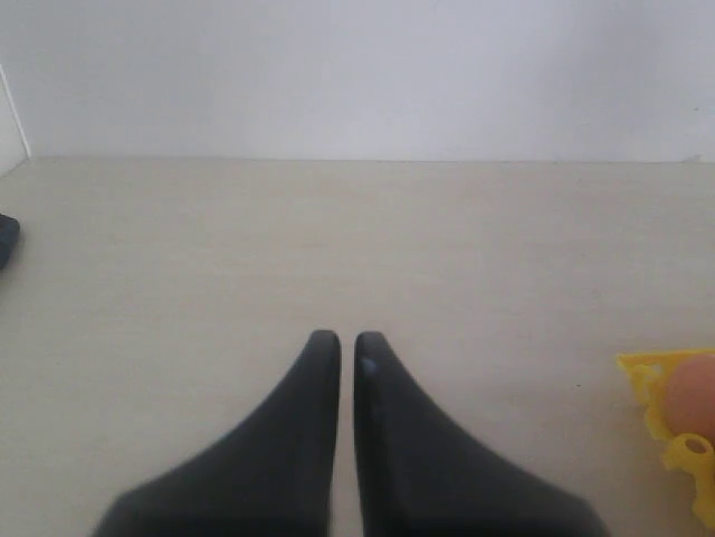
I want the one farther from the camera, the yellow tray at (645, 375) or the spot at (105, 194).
The spot at (105, 194), by depth.

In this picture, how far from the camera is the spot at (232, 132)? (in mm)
Approximately 689 mm.

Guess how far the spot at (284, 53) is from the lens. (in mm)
Roughly 626 mm.

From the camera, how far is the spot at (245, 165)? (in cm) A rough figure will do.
Around 69 cm.

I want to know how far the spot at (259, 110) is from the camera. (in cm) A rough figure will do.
The spot at (259, 110) sits about 67 cm away.

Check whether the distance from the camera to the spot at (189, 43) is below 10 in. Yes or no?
no

